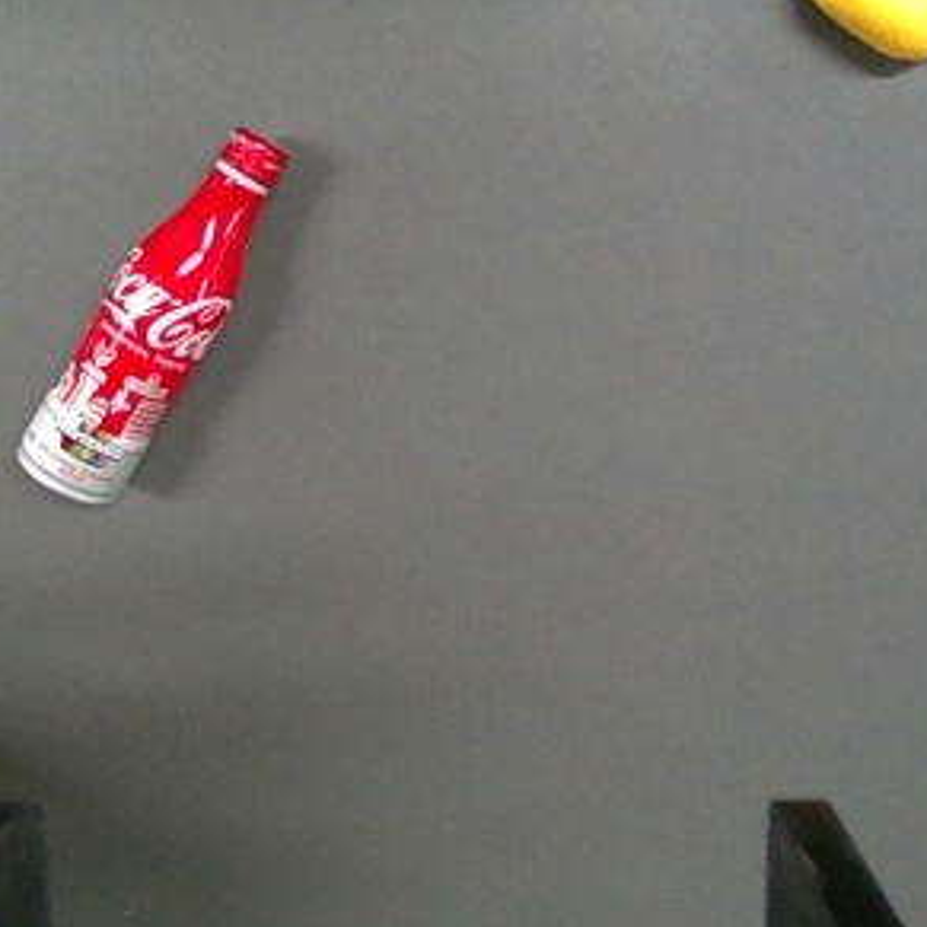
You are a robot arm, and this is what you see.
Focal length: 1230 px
In the robot's view, is the bottle seen at (151, 326) wider than 0.1 meters? Format: JSON
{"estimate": false}
Holding the camera still, in which sideways direction must the bottle seen at (151, 326) be moved to be centred in the image? Format: JSON
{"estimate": "right"}
